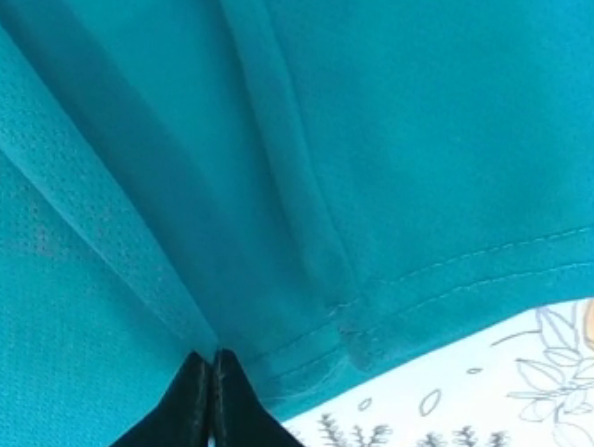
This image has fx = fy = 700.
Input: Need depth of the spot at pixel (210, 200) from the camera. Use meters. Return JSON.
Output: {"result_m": 0.141}
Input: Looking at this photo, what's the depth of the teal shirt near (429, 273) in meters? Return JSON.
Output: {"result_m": 0.154}
